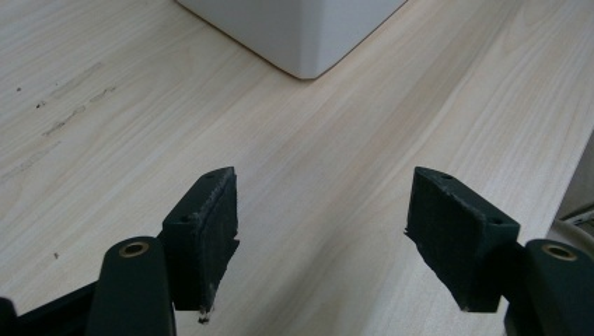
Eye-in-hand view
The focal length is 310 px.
Let me know the depth of the surface at (505,210).
[A] 16.8 cm
[B] 77.1 cm
[C] 36.0 cm
[D] 7.9 cm
A
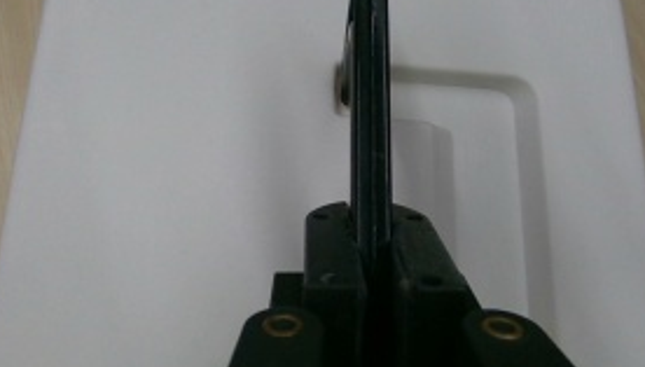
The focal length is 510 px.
Let me know the depth of the surface at (323,244).
[A] 4.1 cm
[B] 19.5 cm
[C] 9.0 cm
[D] 42.1 cm
C
